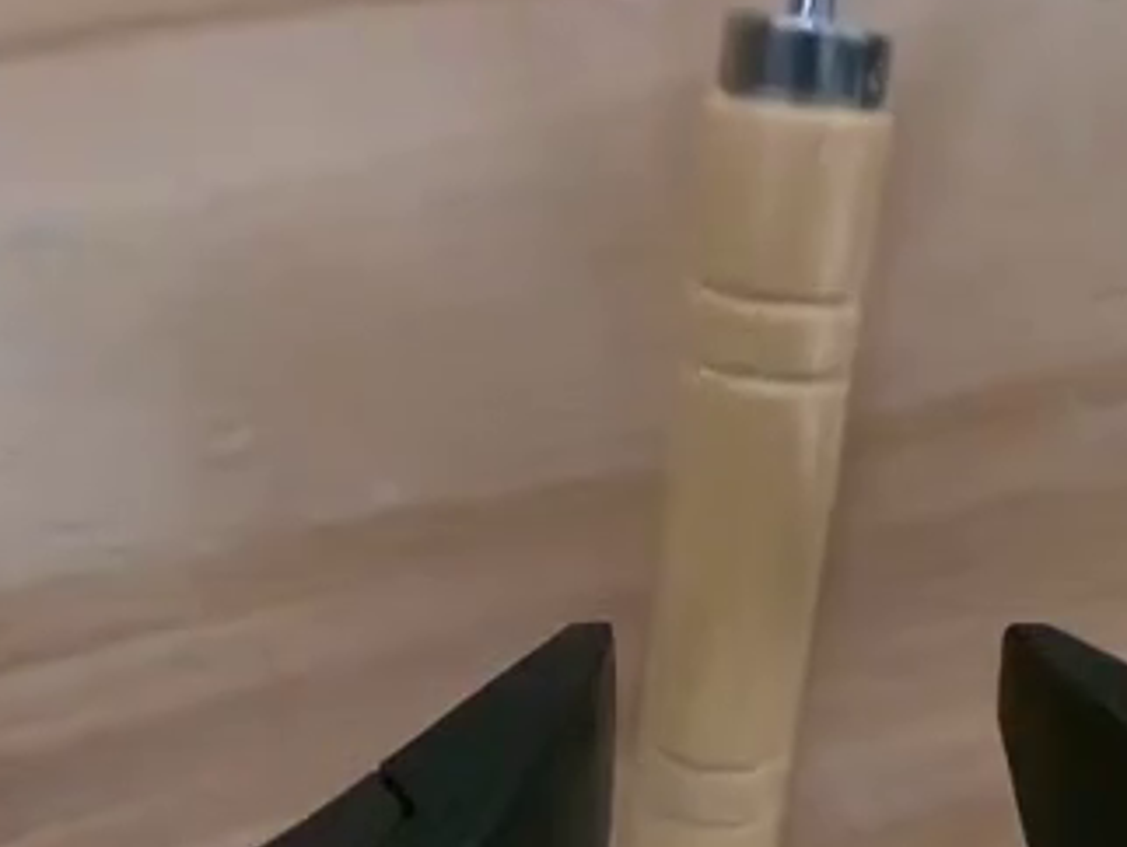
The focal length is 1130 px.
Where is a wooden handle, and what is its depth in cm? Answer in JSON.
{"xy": [789, 173], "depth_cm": 10.2}
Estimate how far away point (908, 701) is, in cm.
14.7
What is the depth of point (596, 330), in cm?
12.9
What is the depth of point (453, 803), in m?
0.068
